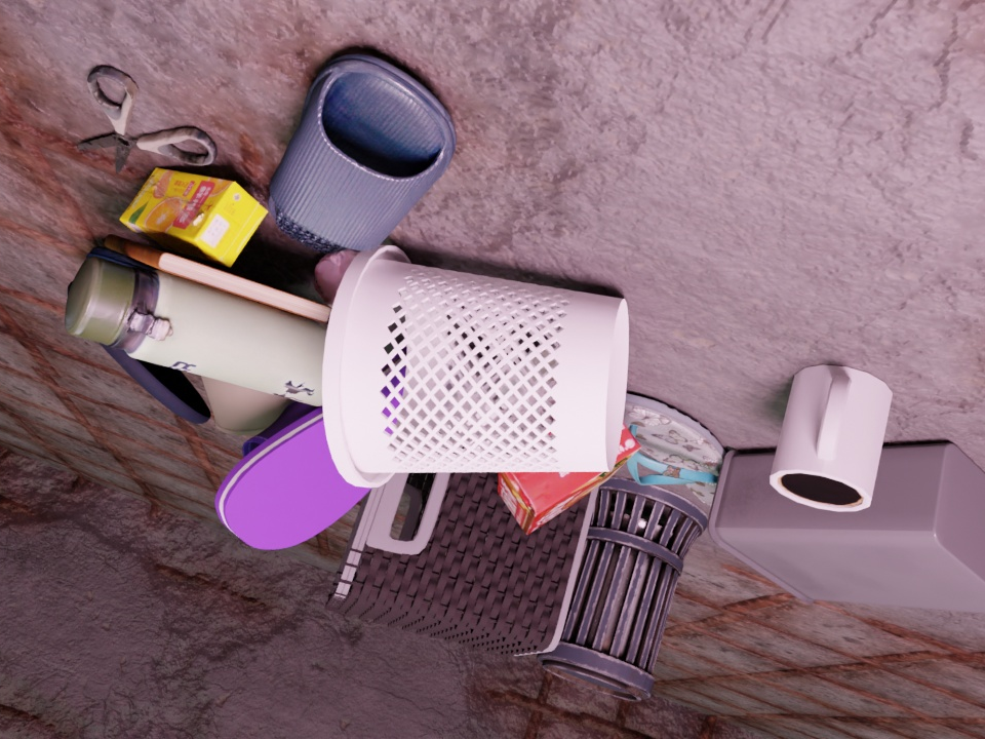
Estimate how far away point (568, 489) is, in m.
0.888
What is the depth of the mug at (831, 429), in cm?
71.4
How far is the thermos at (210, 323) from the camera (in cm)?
80.3
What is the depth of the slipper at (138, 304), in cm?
94.7
